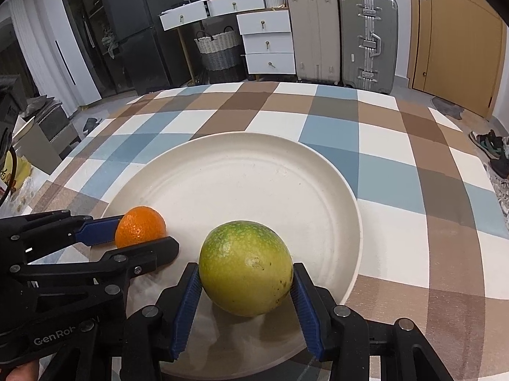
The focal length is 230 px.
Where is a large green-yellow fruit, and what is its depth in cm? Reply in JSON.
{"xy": [245, 263], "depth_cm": 10.3}
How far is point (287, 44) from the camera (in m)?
1.480
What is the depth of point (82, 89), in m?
2.410
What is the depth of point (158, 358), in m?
0.061
